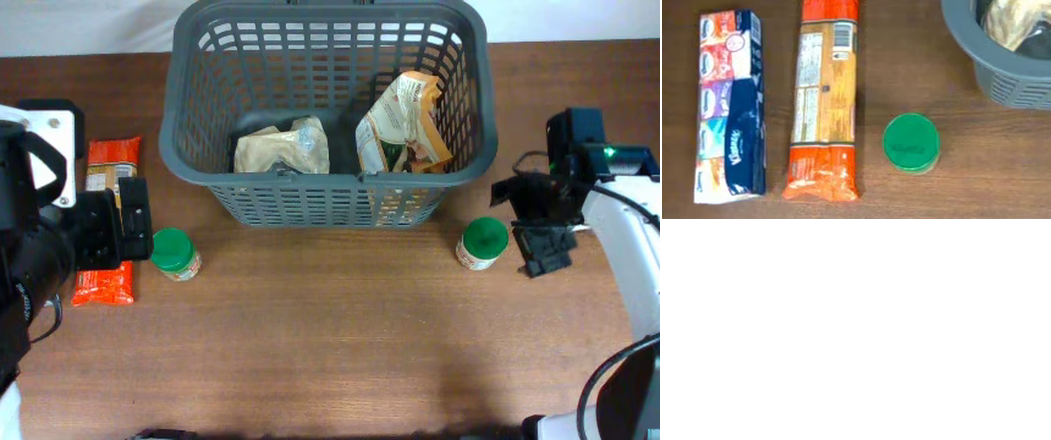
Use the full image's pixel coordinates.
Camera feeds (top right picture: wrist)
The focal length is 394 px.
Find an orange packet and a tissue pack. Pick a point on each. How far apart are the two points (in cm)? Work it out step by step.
Orange packet: pixel (824, 110), depth ~ 53.1 cm
Tissue pack: pixel (731, 106), depth ~ 52.1 cm
Difference across the image ~ 12.2 cm
Depth difference = 53.1 - 52.1 = 1.0 cm
Distance = sqrt(difference across the image**2 + depth difference**2) = sqrt(12.2**2 + 1.0**2) = 12.2 cm
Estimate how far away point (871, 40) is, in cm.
59.1
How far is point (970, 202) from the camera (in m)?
0.503
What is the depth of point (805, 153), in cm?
51.5
